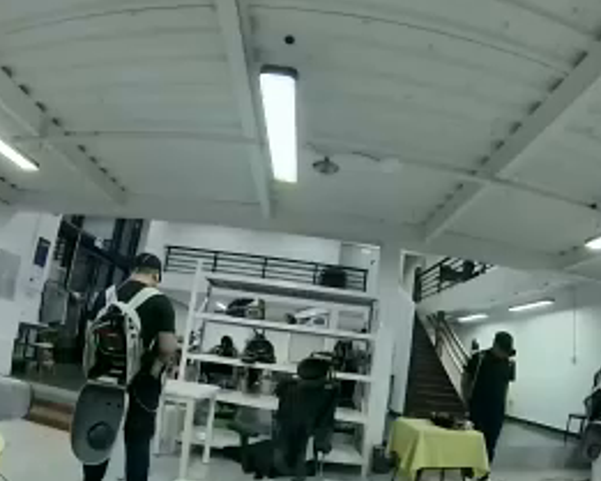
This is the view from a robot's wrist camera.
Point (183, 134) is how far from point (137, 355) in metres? 2.01 meters
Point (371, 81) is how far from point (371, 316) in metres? 2.60 meters
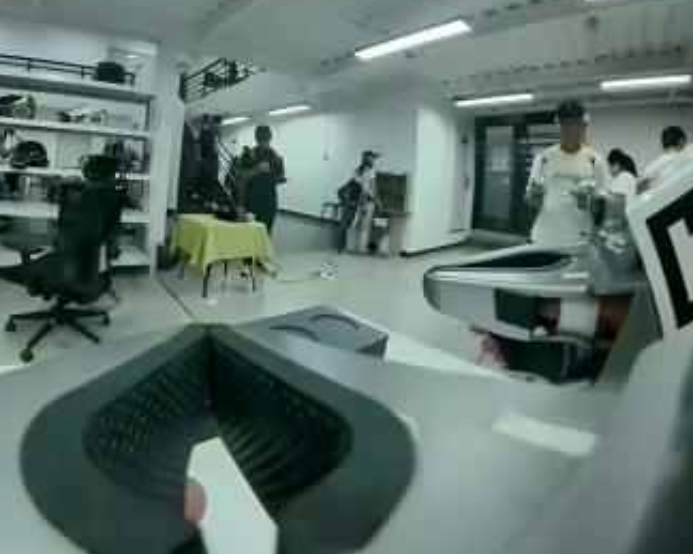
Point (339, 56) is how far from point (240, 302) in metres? 3.56 meters
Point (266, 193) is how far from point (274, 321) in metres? 3.11 meters
